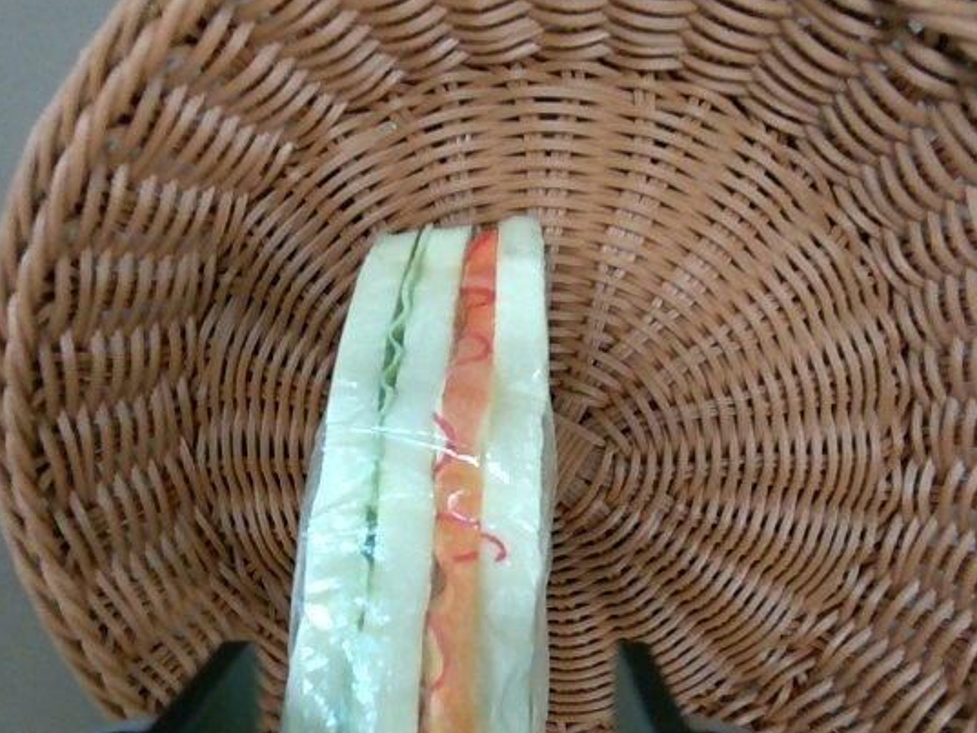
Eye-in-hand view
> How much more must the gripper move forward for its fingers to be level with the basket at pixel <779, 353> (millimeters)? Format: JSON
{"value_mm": 53}
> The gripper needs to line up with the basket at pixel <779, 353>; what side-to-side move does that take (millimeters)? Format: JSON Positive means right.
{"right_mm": 96}
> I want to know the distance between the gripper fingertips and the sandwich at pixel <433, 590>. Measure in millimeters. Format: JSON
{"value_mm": 32}
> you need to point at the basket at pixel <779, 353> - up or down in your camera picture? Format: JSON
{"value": "up"}
